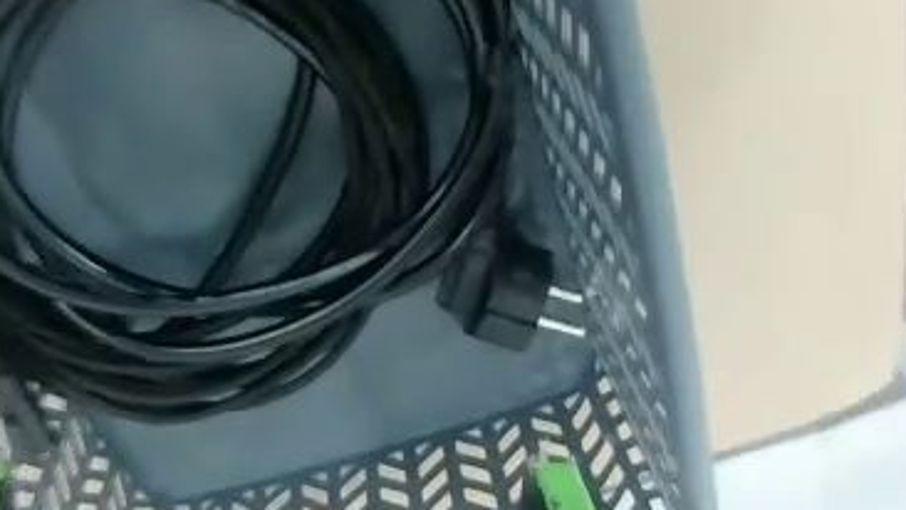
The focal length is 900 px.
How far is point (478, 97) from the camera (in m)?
0.260
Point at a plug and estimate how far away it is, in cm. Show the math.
Position in the image: (498, 285)
Edges: (477, 337), (554, 260)
Size in the image = sqrt((554 - 477)**2 + (337 - 260)**2) = 109 px
Actual size ~ 3.6 cm
Distance = focal length * actual size / size in the image = 900 * 3.6 / 109 = 29.7 cm
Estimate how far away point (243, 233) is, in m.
0.295
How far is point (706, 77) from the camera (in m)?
0.296
